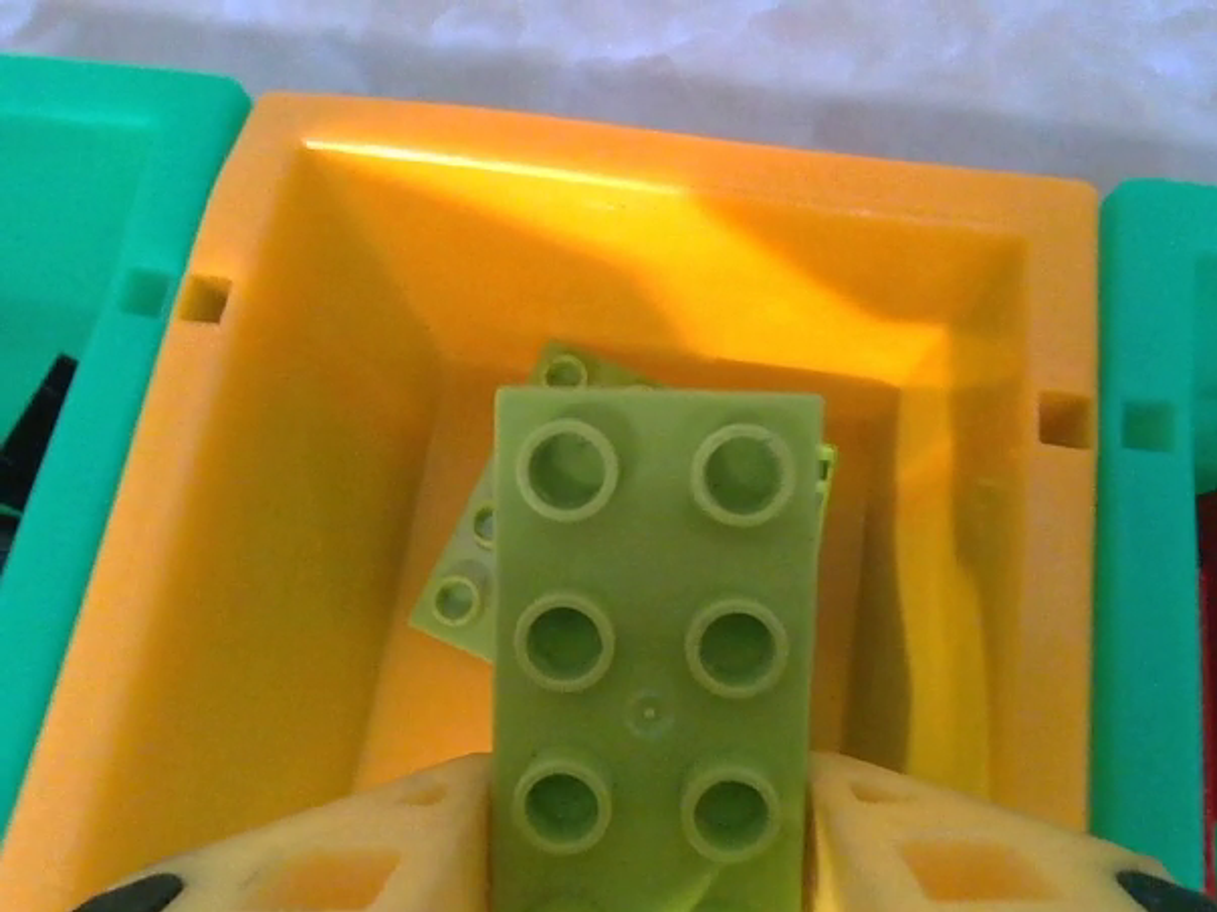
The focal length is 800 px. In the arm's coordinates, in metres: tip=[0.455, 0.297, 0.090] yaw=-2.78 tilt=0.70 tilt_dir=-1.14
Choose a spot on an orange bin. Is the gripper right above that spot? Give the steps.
Orange bin: at (303, 404)
Spot straight below the gripper: (651, 792)
Error right in the image ≈ -0.054 m
Error up in the image ≈ 0.055 m
Image right, in the arm's axes = (cos(yaw), sin(yaw)) = (cos(-2.78), sin(-2.78)) = (-0.935, -0.354)
Image up, in the arm's axes = (-sin(yaw), cos(yaw)) = (0.354, -0.935)
Move = error right · image right + error up · image up = -0.054 · (-0.935, -0.354) + 0.055 · (0.354, -0.935) = (0.070, -0.032) m
Target = tip + move = (0.455, 0.297) + (0.070, -0.032) = (0.525, 0.265) m
Length of the move = √(0.070² + (-0.032)²) = 0.077 m
Lined up (within 0.02 m)? 0.077 ≥ 0.02, so no
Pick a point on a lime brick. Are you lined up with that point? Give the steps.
Lime brick: at (648, 666)
Spot straight below the gripper: (651, 792)
Error right in the image ≈ 0.000 m
Error up in the image ≈ 0.014 m
Image right, in the arm's axes = (cos(yaw), sin(yaw)) = (cos(-2.78), sin(-2.78)) = (-0.935, -0.354)
Image up, in the arm's axes = (-sin(yaw), cos(yaw)) = (0.354, -0.935)
Move = error right · image right + error up · image up = 0.000 · (-0.935, -0.354) + 0.014 · (0.354, -0.935) = (0.005, -0.013) m
Target = tip + move = (0.455, 0.297) + (0.005, -0.013) = (0.460, 0.284) m
Length of the move = √(0.005² + (-0.013)²) = 0.014 m
Lined up (within 0.02 m)? 0.014 < 0.02, so yes
